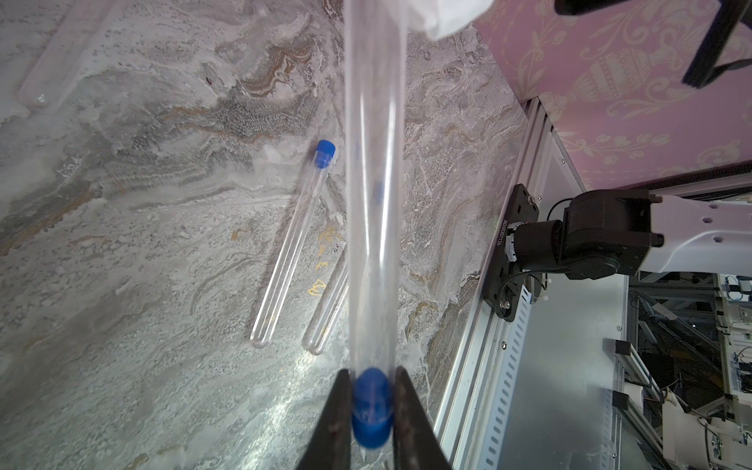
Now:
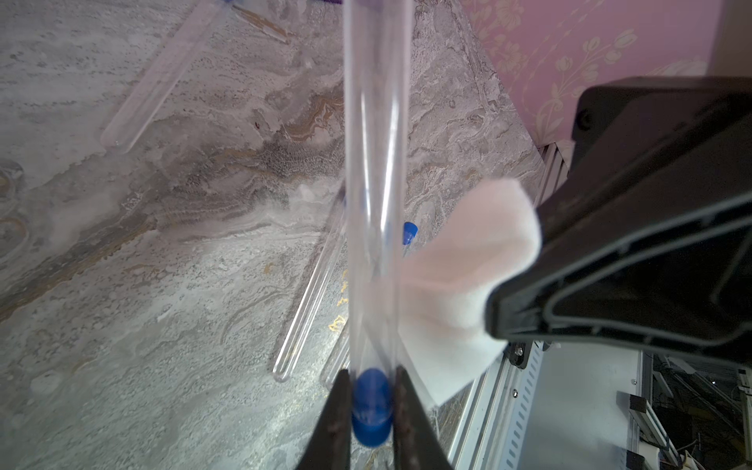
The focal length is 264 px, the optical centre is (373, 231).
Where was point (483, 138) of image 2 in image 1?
[462, 92]
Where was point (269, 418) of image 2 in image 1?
[251, 385]
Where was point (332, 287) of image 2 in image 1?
[308, 251]
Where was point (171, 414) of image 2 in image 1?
[143, 387]
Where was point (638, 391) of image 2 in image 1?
[623, 336]
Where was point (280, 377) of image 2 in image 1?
[258, 344]
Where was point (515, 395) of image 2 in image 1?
[504, 347]
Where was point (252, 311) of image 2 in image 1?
[222, 279]
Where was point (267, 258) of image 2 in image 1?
[234, 223]
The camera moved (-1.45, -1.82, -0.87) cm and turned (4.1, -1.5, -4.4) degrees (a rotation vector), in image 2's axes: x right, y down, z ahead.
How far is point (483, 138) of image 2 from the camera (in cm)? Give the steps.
Same point in image 1: (462, 92)
Lens distortion: small, but non-square pixels can throw off triangulation
Depth ≈ 39.2 cm
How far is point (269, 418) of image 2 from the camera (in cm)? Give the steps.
Same point in image 1: (251, 385)
Lens distortion: small, but non-square pixels can throw off triangulation
Depth ≈ 19.1 cm
